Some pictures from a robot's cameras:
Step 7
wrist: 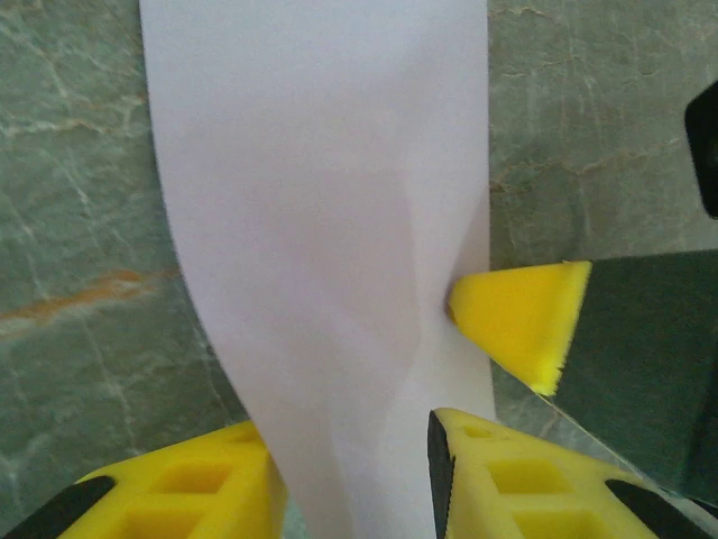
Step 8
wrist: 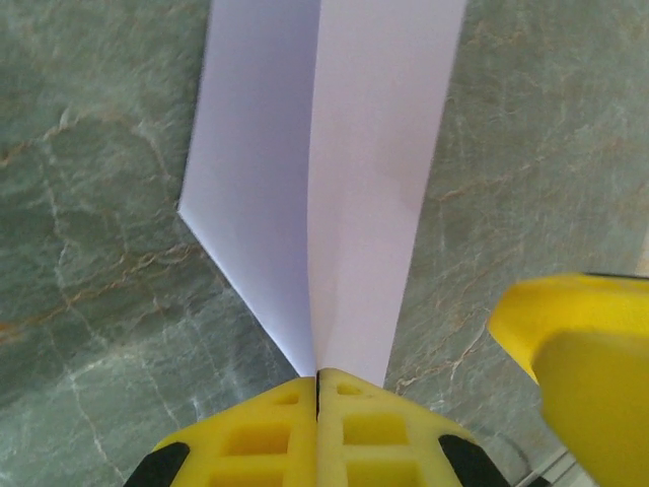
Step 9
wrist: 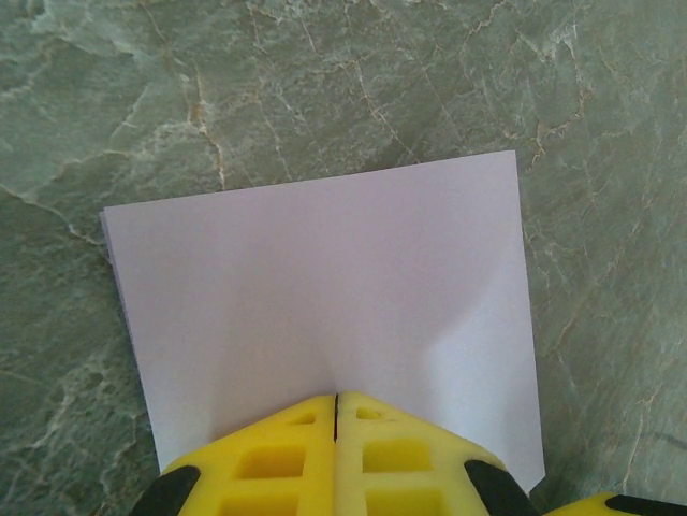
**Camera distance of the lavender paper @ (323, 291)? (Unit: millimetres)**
89

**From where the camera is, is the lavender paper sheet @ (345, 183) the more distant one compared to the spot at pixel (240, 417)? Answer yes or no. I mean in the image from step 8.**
yes

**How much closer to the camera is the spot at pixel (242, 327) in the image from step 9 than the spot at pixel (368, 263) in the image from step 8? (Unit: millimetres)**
79

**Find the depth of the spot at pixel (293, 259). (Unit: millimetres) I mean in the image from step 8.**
134

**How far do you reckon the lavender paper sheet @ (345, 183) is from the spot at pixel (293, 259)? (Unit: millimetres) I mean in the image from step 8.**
33

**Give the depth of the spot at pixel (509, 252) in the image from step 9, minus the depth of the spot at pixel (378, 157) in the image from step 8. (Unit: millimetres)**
-22

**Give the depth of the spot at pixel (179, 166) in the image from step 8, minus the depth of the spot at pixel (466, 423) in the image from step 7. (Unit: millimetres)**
21

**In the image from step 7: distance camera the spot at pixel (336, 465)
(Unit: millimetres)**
116

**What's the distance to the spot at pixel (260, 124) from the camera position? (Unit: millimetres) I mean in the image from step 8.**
114

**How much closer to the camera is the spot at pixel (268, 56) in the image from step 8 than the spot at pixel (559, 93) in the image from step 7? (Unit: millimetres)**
46

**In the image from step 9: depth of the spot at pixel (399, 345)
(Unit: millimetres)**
102

